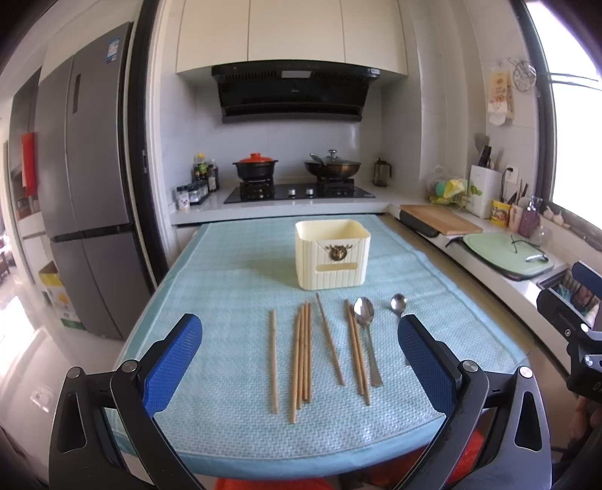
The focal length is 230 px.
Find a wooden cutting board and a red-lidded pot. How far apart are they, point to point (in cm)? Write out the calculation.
Wooden cutting board: at (440, 218), depth ≈ 76.3 cm
Red-lidded pot: at (256, 167), depth ≈ 112.2 cm
Difference across the image ≈ 81.3 cm
Depth difference = 112.2 - 76.3 = 35.9 cm
Straight-line distance = sqrt(difference across the image^2 + depth difference^2) = sqrt(81.3^2 + 35.9^2) = 88.9 cm
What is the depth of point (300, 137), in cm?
139.1
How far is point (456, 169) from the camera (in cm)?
97.1
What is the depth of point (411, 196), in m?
1.165
